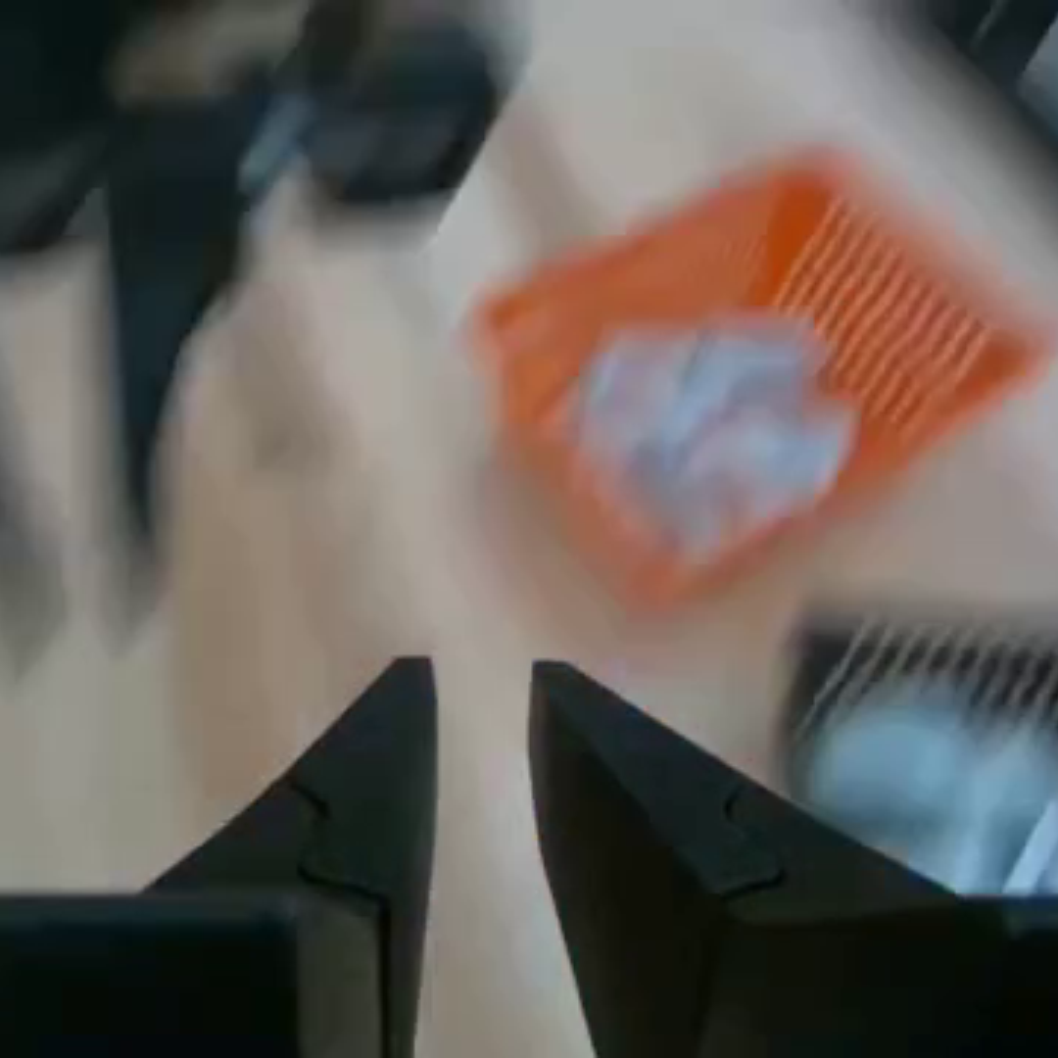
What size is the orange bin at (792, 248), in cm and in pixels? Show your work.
True size ≈ 15.0 cm
Edge pixels: (539, 480), (932, 243)
Apparent size = √((932 - 539)² + (480 - 243)²) = 459 px
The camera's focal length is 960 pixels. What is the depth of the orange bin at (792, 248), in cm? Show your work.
Distance from the camera = focal length × true size / apparent size = 960 × 15.0 / 459 = 31.4 cm
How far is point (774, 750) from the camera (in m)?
0.295
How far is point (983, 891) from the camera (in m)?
0.242
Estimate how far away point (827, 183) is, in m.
0.330
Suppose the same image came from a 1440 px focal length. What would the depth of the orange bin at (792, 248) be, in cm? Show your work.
Distance from the camera = focal length × true size / apparent size = 1440 × 15.0 / 459 = 47.1 cm
